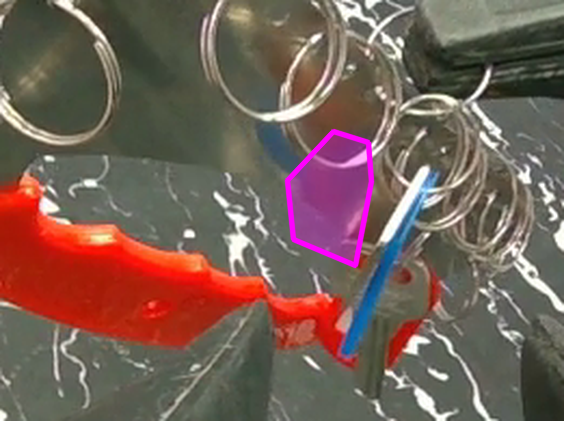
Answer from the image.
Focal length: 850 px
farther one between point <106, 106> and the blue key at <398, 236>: The blue key at <398, 236>.
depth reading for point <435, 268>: 6.9 inches.
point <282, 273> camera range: 17.9 inches.
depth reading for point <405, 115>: 5.9 inches.
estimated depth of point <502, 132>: 23.6 inches.
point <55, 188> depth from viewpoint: 17.8 inches.
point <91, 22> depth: 4.8 inches.
